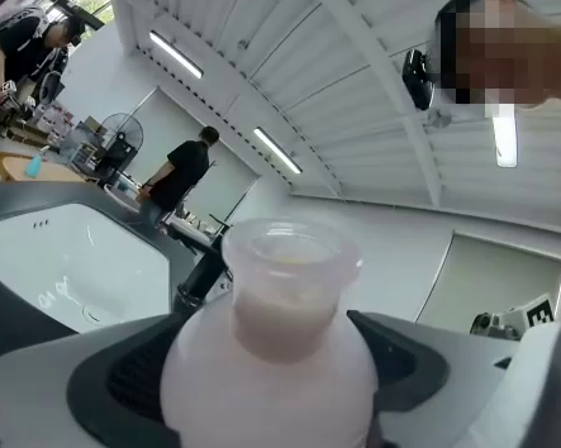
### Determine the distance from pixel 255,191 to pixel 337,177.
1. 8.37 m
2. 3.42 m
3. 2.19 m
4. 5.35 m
3

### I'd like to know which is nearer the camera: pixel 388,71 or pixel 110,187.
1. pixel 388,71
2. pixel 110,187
1

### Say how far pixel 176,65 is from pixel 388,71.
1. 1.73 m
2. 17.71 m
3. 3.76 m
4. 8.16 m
3

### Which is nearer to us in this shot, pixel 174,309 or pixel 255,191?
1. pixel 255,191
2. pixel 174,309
2

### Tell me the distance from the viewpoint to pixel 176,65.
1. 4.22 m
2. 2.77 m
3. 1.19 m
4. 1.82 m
2

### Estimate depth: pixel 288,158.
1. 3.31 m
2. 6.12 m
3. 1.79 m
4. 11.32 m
1

